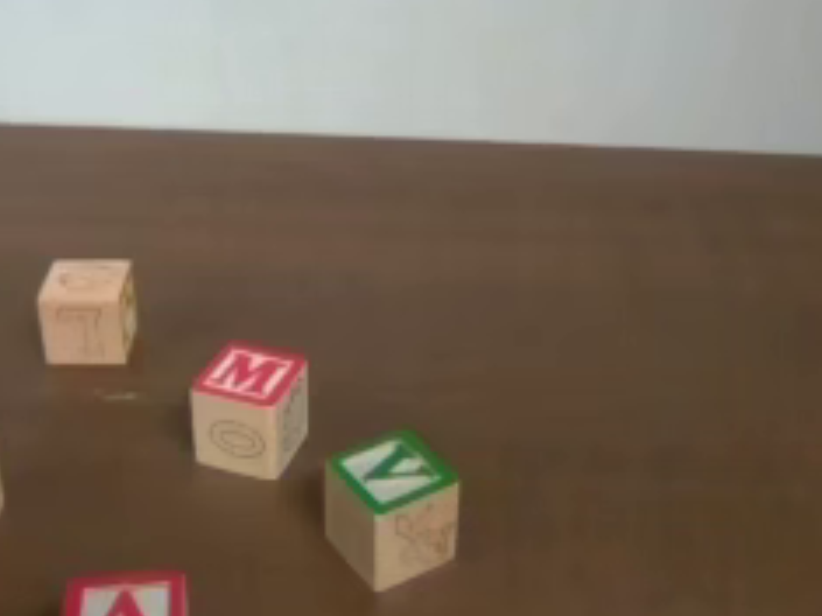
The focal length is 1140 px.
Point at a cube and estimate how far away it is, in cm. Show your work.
Position in the image: (393, 484)
Opposite edges: (365, 446), (421, 571)
Size in pixels = √((421 − 365)² + (571 − 446)²) = 137 px
Physical size ≈ 4.0 cm
Depth = focal length × physical size ÷ size in pixels = 1140 × 4.0 ÷ 137 = 33.3 cm
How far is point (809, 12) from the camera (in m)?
0.57
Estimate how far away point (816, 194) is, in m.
0.57
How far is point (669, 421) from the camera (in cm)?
40.6
